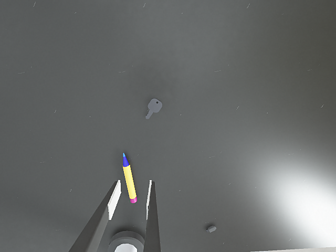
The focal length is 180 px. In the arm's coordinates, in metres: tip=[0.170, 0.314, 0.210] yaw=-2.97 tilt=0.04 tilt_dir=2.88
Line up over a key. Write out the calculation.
Key: at (154, 107)
Spot straight below the gripper: (150, 110)
Offset right in the picture ≈ 0.008 m
Offset up in the picture ≈ 0.007 m
Picture right, in the arm's axes = (cos(yaw), sin(yaw)) = (cos(-2.97), sin(-2.97)) = (-0.985, -0.171)
Picture up, in the arm's axes = (-sin(yaw), cos(yaw)) = (0.171, -0.985)
Move = offset right × picture right + offset up × picture up = 0.008 × (-0.985, -0.171) + 0.007 × (0.171, -0.985) = (-0.007, -0.008) m
Target = tip + move = (0.170, 0.314) + (-0.007, -0.008) = (0.163, 0.306) m
Length of the move = √((-0.007)² + (-0.008)²) = 0.011 m
Lined up to begin with (within 0.02 m)? 0.011 < 0.02, so yes
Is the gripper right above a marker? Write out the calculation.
Marker: at (129, 180)
Spot straight below the gripper: (150, 110)
Offset right in the picture ≈ -0.046 m
Offset up in the picture ≈ -0.151 m
Picture right, in the arm's axes = (cos(yaw), sin(yaw)) = (cos(-2.97), sin(-2.97)) = (-0.985, -0.171)
Picture up, in the arm's axes = (-sin(yaw), cos(yaw)) = (0.171, -0.985)
Move = offset right × picture right + offset up × picture up = -0.046 × (-0.985, -0.171) + (-0.151) × (0.171, -0.985) = (0.019, 0.157) m
Target = tip + move = (0.170, 0.314) + (0.019, 0.157) = (0.189, 0.471) m
Length of the move = √(0.019² + 0.157²) = 0.158 m
Lined up (within 0.02 m)? 0.158 ≥ 0.02, so no
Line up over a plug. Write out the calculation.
Plug: at (211, 229)
Spot straight below the gripper: (150, 110)
Offset right in the picture ≈ 0.149 m
Offset up in the picture ≈ -0.301 m
Picture right, in the arm's axes = (cos(yaw), sin(yaw)) = (cos(-2.97), sin(-2.97)) = (-0.985, -0.171)
Picture up, in the arm's axes = (-sin(yaw), cos(yaw)) = (0.171, -0.985)
Move = offset right × picture right + offset up × picture up = 0.149 × (-0.985, -0.171) + (-0.301) × (0.171, -0.985) = (-0.198, 0.271) m
Target = tip + move = (0.170, 0.314) + (-0.198, 0.271) = (-0.028, 0.585) m
Length of the move = √((-0.198)² + 0.271²) = 0.336 m
Lined up to begin with (within 0.02 m)? 0.336 ≥ 0.02, so no
